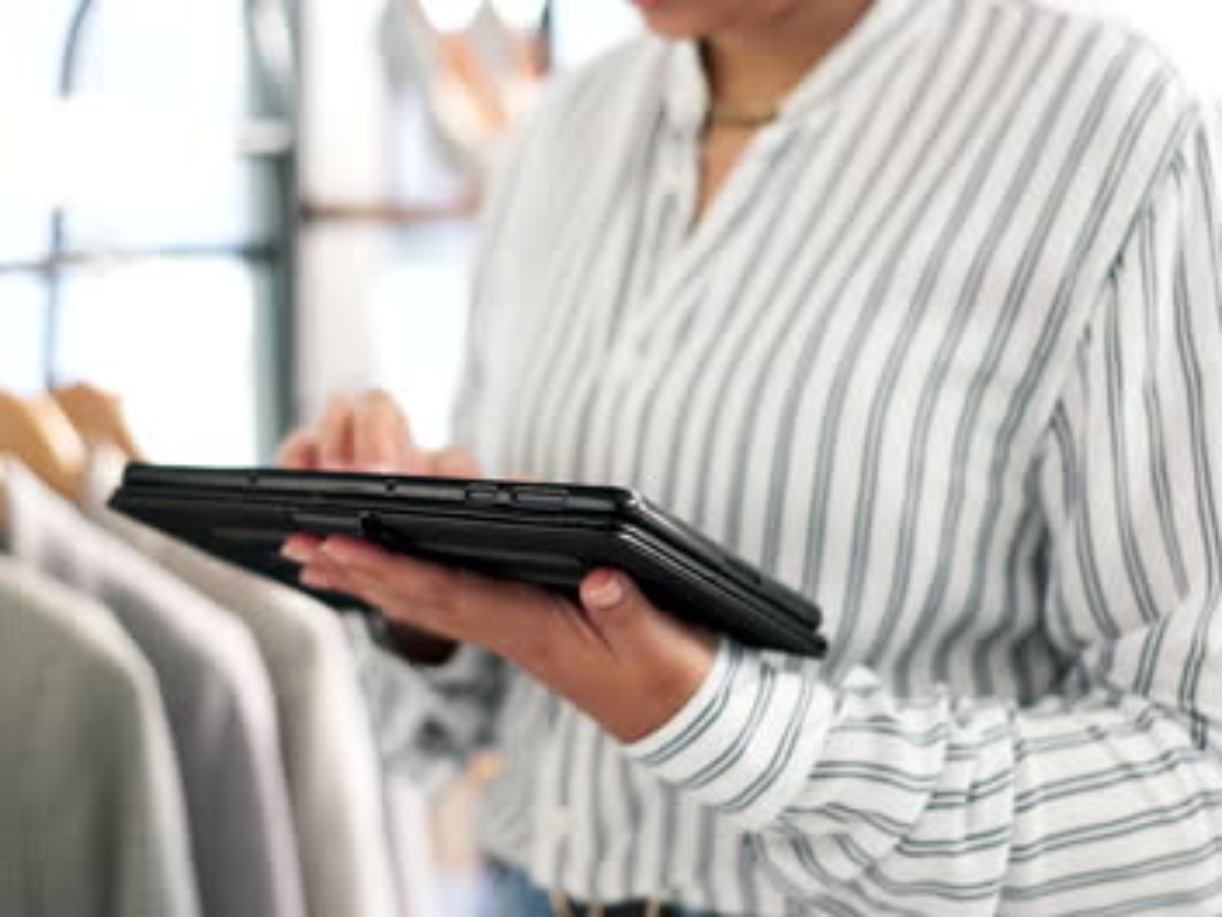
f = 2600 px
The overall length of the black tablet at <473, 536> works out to 250 mm.
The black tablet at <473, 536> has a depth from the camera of 914 mm.
